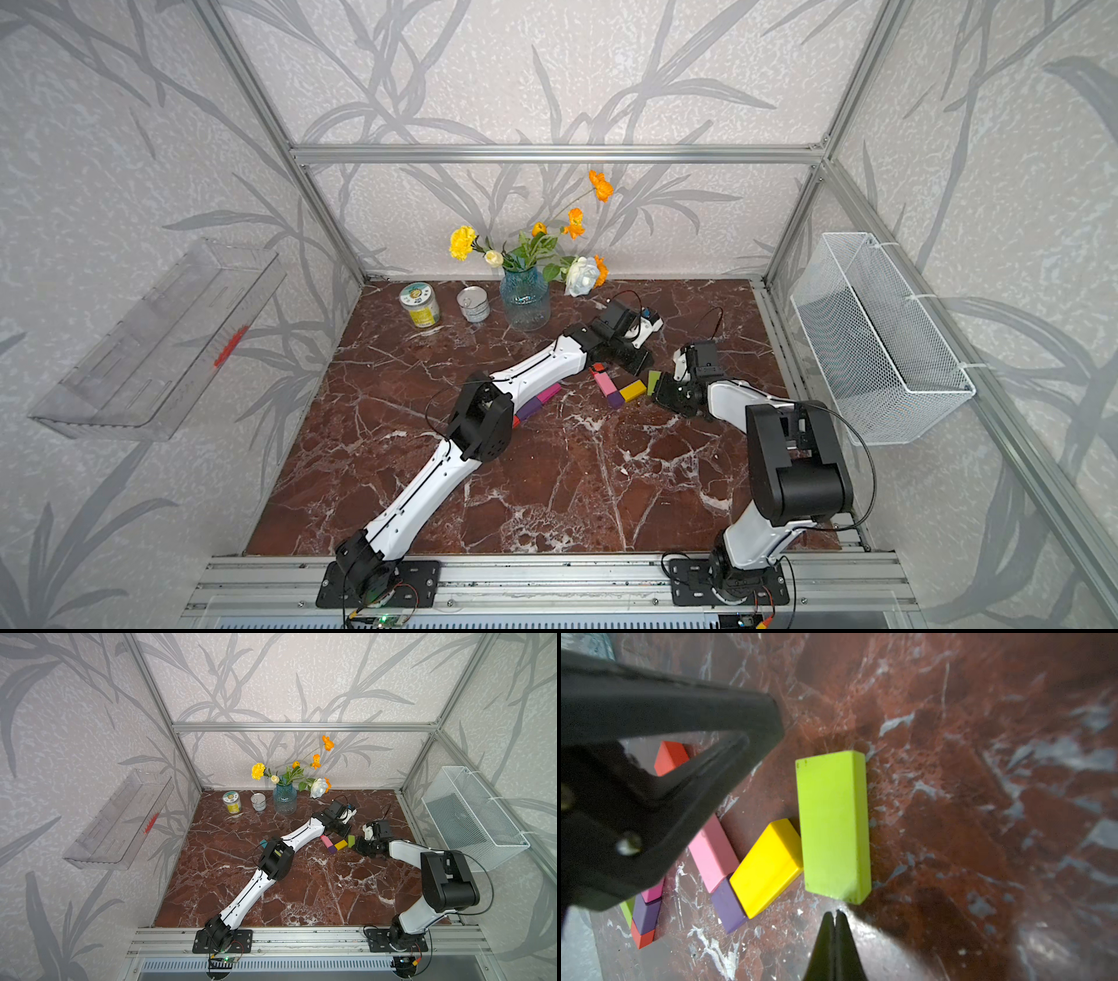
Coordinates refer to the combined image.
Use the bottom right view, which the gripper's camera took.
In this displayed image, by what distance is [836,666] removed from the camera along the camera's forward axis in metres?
0.093

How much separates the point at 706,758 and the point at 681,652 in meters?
0.145

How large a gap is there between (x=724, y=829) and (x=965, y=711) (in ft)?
0.540

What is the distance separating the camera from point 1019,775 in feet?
0.212

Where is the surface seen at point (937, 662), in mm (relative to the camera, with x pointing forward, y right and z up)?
(73, 39, 50)

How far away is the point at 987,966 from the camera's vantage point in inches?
2.93

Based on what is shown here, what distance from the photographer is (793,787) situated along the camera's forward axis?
11.4cm

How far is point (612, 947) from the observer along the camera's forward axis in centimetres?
41.4

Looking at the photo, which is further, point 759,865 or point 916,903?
point 759,865

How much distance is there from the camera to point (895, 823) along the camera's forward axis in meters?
0.087

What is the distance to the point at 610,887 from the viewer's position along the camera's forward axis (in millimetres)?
63

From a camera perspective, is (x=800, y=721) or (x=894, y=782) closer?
(x=894, y=782)

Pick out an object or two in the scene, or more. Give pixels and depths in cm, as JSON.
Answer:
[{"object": "lime green block", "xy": [833, 825], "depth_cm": 8.6}, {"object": "yellow block", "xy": [769, 868], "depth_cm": 11.2}, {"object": "purple block", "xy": [728, 908], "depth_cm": 13.5}, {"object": "pink bar", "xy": [713, 852], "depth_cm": 14.0}, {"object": "red block", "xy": [670, 756], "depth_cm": 15.8}]

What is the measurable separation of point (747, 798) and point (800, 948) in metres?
0.099

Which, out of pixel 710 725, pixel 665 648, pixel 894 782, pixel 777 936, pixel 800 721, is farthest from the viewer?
pixel 665 648

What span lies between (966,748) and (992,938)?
0.066 meters

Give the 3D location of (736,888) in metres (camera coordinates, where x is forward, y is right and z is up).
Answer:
(0.130, -0.064, -0.050)

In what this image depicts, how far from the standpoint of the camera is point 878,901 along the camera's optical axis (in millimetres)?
95
